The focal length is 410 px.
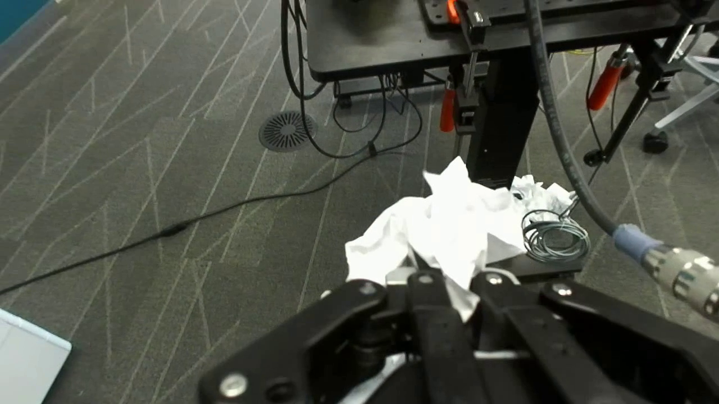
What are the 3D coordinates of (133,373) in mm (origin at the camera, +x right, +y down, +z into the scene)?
(-591, 441, 1071)

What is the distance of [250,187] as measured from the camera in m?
1.37

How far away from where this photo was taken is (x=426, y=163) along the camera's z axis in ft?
4.51

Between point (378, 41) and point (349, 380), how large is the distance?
0.44 meters

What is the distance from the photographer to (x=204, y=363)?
106.9cm

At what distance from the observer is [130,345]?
1114 millimetres

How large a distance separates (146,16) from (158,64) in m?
0.43

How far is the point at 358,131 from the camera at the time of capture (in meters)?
1.49

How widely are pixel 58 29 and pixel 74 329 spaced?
1.67m

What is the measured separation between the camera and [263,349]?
3.59 inches

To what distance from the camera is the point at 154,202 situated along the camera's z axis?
137.2cm

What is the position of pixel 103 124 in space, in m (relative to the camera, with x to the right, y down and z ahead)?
(-1.013, -0.314, 1.616)

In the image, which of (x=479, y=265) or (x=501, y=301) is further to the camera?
(x=479, y=265)

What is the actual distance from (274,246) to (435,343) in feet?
3.91

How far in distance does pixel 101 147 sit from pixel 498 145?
1.48 metres

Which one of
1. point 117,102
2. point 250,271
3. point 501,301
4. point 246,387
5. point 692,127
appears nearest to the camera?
point 246,387

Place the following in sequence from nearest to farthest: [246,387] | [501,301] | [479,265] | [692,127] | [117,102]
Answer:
1. [246,387]
2. [501,301]
3. [479,265]
4. [692,127]
5. [117,102]

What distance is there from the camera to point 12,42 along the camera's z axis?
6.138ft

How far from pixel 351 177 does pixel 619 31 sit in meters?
0.97

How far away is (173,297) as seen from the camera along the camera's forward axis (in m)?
1.18

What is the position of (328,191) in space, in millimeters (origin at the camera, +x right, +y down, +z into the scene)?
(-108, -45, 1340)

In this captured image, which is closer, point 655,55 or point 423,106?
point 655,55

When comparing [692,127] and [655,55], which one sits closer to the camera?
[655,55]
